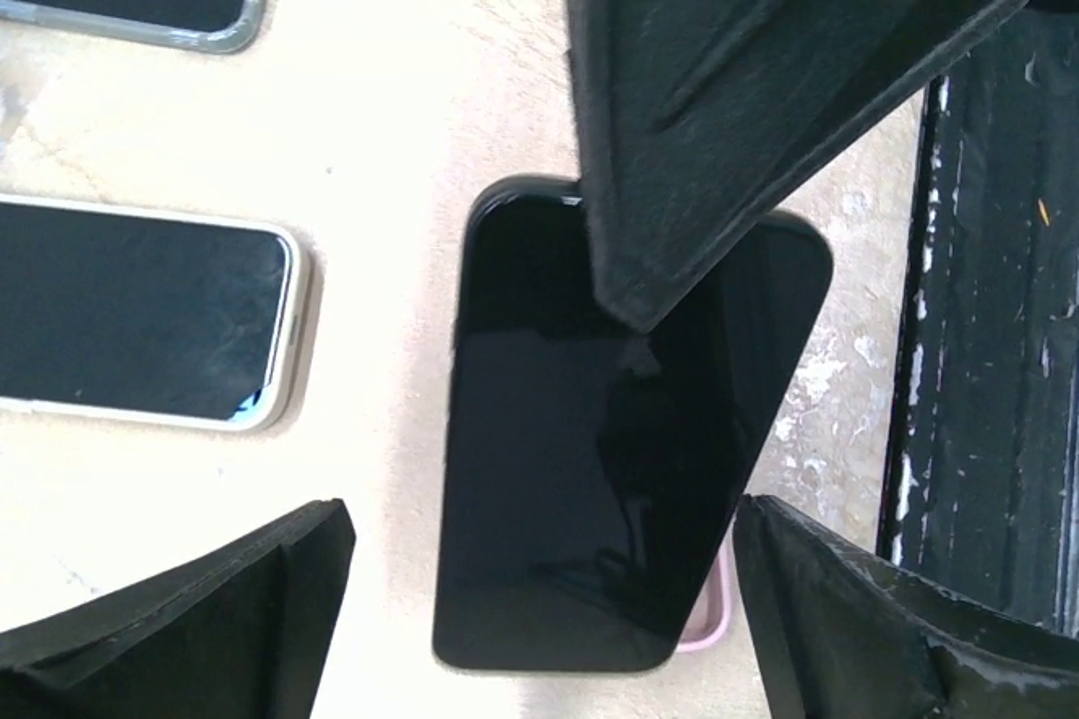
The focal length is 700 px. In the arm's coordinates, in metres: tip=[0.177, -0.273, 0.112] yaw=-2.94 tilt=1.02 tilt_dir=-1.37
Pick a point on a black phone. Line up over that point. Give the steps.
Black phone: pixel (612, 421)
Going straight down, the gripper lands at: (547, 515)
Gap right in the picture ≈ 0.014 m
Gap up in the picture ≈ 0.019 m
Picture right, in the arm's axes = (cos(yaw), sin(yaw)) = (cos(-2.94), sin(-2.94)) = (-0.980, -0.200)
Picture up, in the arm's axes = (-sin(yaw), cos(yaw)) = (0.200, -0.980)
Move = gap right × picture right + gap up × picture up = 0.014 × (-0.980, -0.200) + 0.019 × (0.200, -0.980) = (-0.010, -0.021) m
Target = tip + move = (0.177, -0.273) + (-0.010, -0.021) = (0.167, -0.294) m
Length of the move = √((-0.010)² + (-0.021)²) = 0.023 m
Lined up to begin with (within 0.02 m)? 0.023 ≥ 0.02, so no
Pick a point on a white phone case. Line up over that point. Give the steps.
White phone case: pixel (268, 409)
Going straight down, the gripper lands at: (547, 515)
Gap right in the picture ≈ -0.100 m
Gap up in the picture ≈ 0.037 m
Picture right, in the arm's axes = (cos(yaw), sin(yaw)) = (cos(-2.94), sin(-2.94)) = (-0.980, -0.200)
Picture up, in the arm's axes = (-sin(yaw), cos(yaw)) = (0.200, -0.980)
Move = gap right × picture right + gap up × picture up = -0.100 × (-0.980, -0.200) + 0.037 × (0.200, -0.980) = (0.105, -0.016) m
Target = tip + move = (0.177, -0.273) + (0.105, -0.016) = (0.282, -0.289) m
Length of the move = √(0.105² + (-0.016)²) = 0.106 m
Lined up to begin with (within 0.02 m)? 0.106 ≥ 0.02, so no
